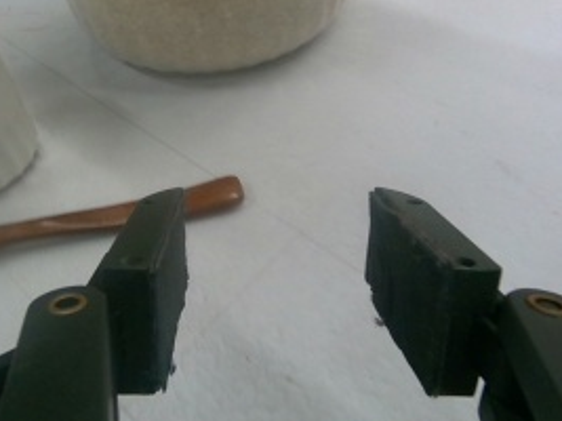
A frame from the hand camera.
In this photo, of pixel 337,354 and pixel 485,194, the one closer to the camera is pixel 337,354.
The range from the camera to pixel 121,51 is 9.3 inches.
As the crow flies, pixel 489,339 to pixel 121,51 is 8.9 inches.
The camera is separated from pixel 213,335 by 6.3 inches.
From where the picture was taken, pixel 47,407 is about 2.0 inches away.
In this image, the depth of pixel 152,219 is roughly 3.4 inches.
